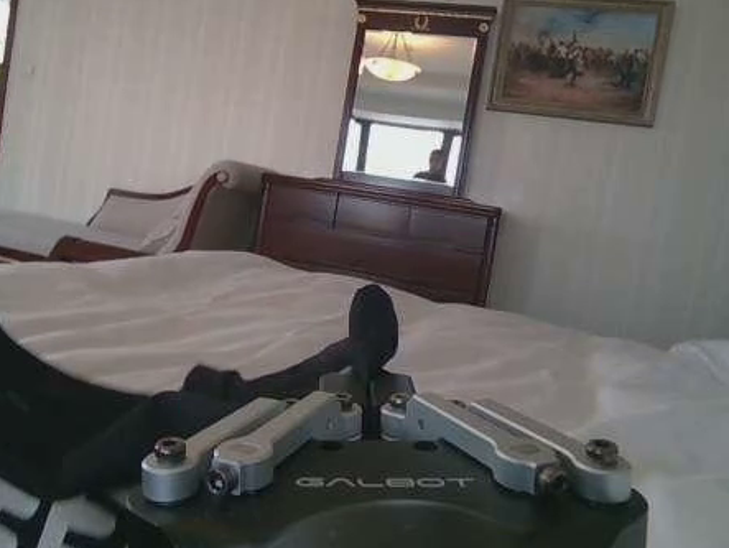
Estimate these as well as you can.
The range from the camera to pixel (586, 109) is 3.22 m.
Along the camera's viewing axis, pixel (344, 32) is 3.49 m out.
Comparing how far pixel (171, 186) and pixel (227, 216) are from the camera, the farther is pixel (171, 186).
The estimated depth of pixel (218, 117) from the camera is 3.71 m.
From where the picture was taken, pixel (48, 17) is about 3.95 m away.
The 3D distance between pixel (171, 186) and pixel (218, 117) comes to 0.51 m.
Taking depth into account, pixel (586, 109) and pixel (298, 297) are 2.60 m apart.
